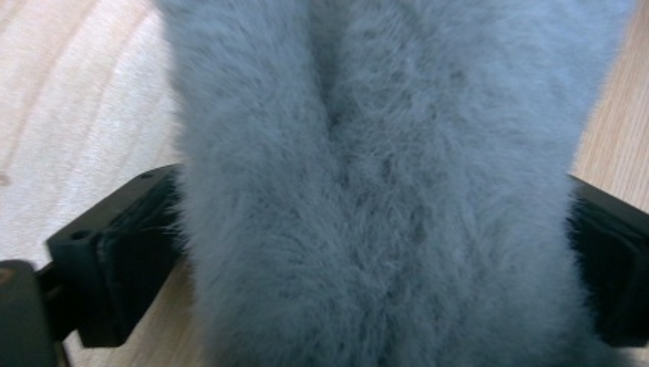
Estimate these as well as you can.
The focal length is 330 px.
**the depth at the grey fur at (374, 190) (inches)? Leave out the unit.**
2.3

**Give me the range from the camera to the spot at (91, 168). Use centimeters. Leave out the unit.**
9.4

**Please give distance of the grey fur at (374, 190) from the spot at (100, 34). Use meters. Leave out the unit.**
0.098

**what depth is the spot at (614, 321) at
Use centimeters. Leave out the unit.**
6.0

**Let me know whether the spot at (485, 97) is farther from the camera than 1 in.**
Yes.

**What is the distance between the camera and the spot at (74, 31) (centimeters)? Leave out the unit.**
9.8

